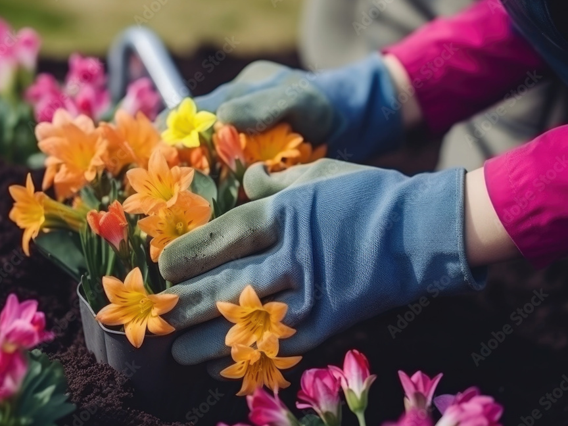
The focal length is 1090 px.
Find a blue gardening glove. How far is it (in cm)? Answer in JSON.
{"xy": [319, 251], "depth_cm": 75.0}
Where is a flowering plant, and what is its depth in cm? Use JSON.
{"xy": [148, 214], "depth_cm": 74.9}
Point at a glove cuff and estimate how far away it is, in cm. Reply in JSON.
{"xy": [361, 109], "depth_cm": 92.1}
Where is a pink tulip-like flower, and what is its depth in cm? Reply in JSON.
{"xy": [2, 52], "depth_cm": 104.2}
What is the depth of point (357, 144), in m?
0.937
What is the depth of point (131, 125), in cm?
81.9
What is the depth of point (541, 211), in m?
0.758
